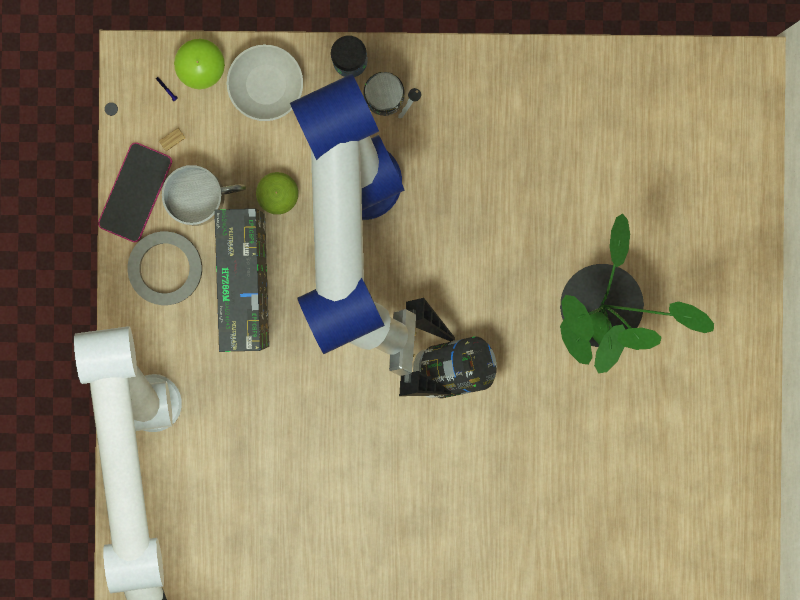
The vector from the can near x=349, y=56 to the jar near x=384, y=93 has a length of 0.08 m.
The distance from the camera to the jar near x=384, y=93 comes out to 4.17 m.
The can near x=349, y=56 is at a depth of 4.14 m.
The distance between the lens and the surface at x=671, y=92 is 4.27 m.
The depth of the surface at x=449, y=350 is 4.15 m.
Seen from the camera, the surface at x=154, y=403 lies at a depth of 4.03 m.
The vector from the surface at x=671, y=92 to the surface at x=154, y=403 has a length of 0.93 m.
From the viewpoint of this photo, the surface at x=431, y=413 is 4.27 m away.
